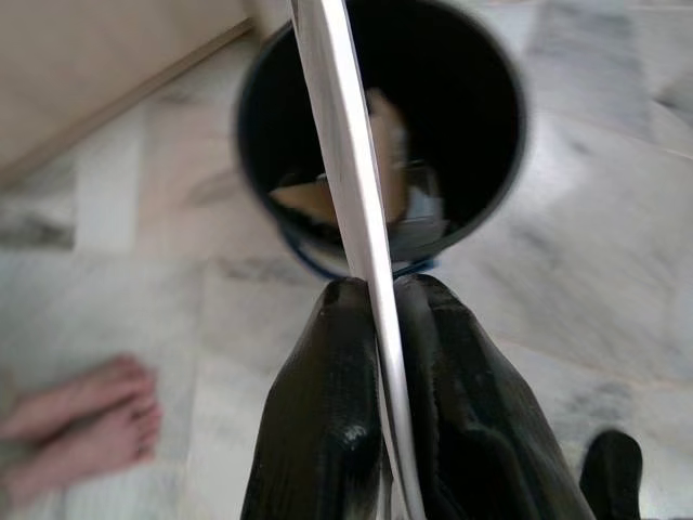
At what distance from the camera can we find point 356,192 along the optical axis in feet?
0.248

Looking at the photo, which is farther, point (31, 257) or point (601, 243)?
point (31, 257)

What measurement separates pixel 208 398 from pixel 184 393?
3.9cm

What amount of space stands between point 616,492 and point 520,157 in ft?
1.657

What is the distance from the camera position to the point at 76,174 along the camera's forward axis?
0.796 metres

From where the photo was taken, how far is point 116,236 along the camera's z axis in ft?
2.478

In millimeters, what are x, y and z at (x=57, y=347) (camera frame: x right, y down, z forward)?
(-495, 151, 740)

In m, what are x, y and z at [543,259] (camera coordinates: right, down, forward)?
(0.284, 0.003, 0.650)

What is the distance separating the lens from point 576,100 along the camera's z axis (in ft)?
2.311

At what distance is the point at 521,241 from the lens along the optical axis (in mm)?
656

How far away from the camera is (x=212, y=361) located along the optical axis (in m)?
0.684

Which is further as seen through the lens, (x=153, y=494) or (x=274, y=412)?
(x=153, y=494)

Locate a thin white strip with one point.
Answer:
(337,141)

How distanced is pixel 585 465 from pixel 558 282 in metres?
0.255

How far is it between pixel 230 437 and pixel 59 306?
1.258 ft

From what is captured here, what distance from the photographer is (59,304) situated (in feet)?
2.481

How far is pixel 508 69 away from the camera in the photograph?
418mm

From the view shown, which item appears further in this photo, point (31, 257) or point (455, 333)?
point (31, 257)
